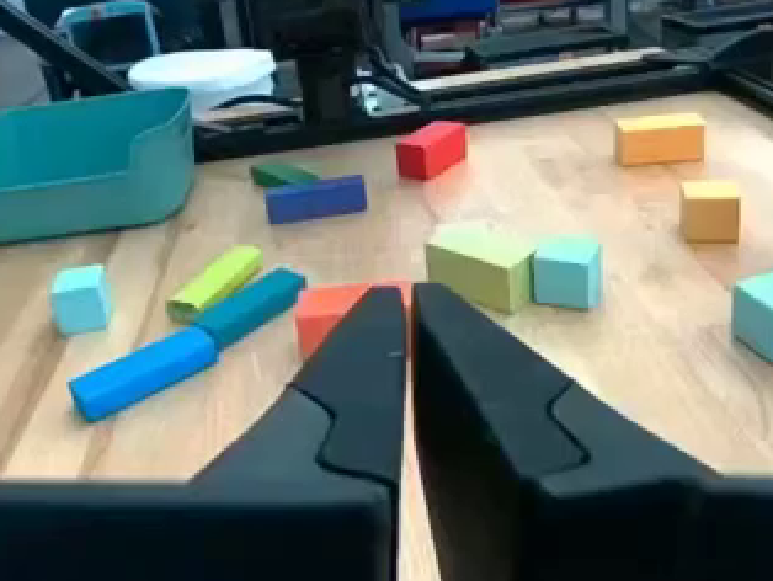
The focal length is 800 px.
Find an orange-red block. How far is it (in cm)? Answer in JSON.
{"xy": [429, 151], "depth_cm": 63.7}
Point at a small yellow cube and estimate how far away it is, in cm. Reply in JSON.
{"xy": [707, 210], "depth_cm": 47.7}
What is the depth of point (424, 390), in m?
0.088
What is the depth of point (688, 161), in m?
0.604
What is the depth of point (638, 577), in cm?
4.1
